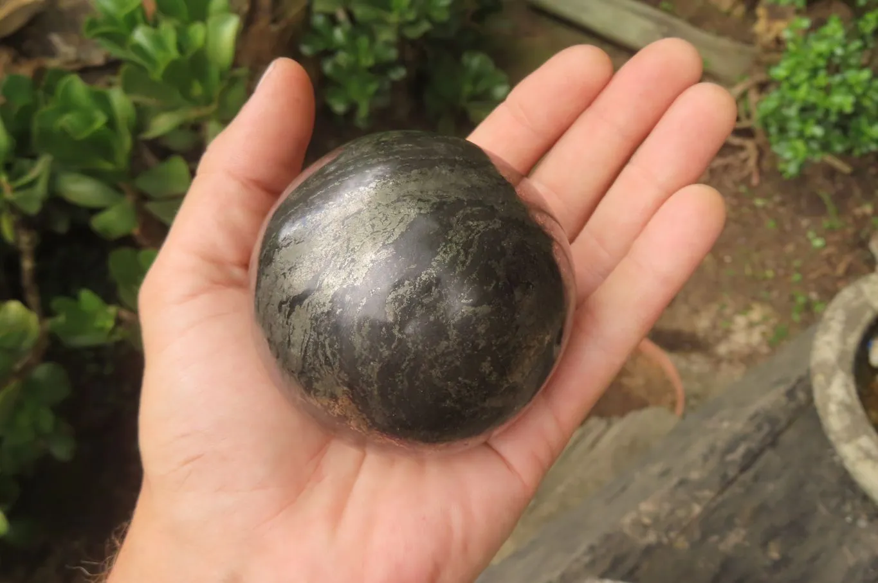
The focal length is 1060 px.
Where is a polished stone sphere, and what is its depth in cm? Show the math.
Pixel: (411, 292)
Endpoints: (267, 220), (557, 360)
Apparent size = √((557 - 267)² + (360 - 220)²) = 322 px
Actual size ≈ 7.1 cm
Depth = focal length × actual size / apparent size = 1060 × 7.1 / 322 = 23.4 cm
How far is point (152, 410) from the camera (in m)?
0.273
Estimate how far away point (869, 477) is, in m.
0.303
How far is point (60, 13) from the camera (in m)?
0.339
